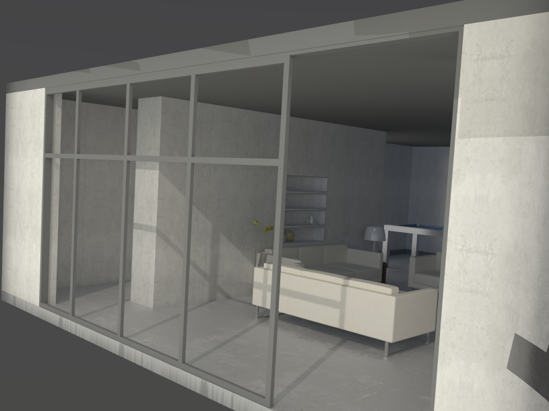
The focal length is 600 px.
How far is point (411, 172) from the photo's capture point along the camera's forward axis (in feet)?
45.9

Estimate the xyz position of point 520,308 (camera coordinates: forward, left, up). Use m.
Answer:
(3.01, -1.22, -0.51)

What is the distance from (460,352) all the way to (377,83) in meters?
2.77

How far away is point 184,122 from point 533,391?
17.0ft

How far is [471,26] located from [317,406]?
2.74 meters

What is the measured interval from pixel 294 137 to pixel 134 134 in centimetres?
231

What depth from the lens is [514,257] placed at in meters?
3.03

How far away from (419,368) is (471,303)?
240 cm

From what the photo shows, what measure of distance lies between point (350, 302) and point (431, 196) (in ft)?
27.2

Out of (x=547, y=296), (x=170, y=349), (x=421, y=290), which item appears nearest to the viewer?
(x=547, y=296)

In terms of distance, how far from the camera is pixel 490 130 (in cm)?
312

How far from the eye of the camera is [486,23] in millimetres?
3142

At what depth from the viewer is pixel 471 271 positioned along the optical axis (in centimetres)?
318

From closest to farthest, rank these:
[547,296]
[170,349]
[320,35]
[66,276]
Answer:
[547,296], [320,35], [170,349], [66,276]

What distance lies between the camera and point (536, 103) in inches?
117

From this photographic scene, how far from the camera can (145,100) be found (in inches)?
280

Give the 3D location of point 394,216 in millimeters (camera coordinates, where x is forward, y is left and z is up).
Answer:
(13630, -2708, -245)

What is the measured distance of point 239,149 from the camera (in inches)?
309

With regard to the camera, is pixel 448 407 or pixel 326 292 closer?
pixel 448 407

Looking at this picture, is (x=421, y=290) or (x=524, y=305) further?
(x=421, y=290)

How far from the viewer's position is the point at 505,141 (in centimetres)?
307

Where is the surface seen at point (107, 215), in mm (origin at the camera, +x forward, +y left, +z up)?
(8329, 2354, -142)

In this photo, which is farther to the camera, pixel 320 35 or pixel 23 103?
pixel 23 103
